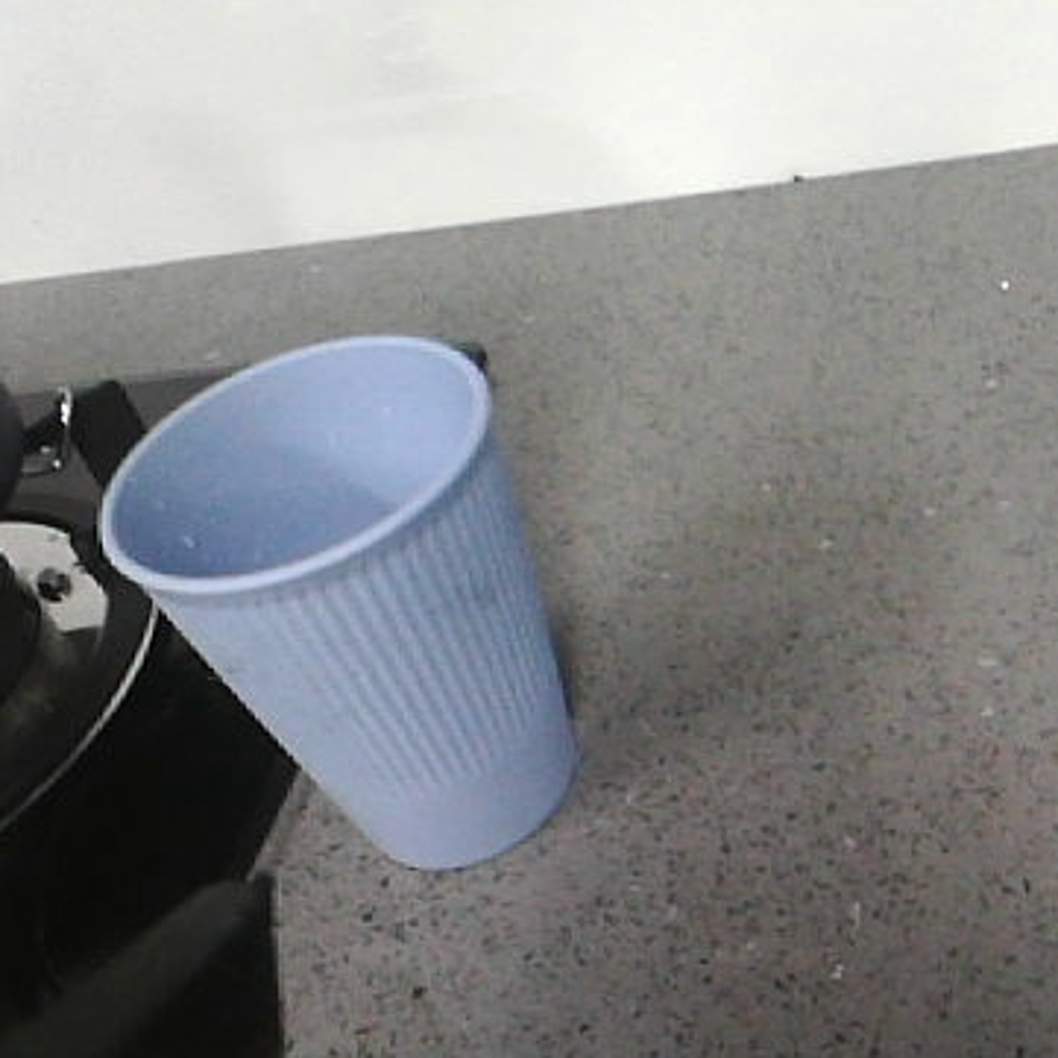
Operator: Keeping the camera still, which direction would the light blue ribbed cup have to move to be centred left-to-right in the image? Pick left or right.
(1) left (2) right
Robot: (2) right
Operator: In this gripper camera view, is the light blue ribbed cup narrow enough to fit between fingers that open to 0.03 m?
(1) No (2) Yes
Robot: (1) No
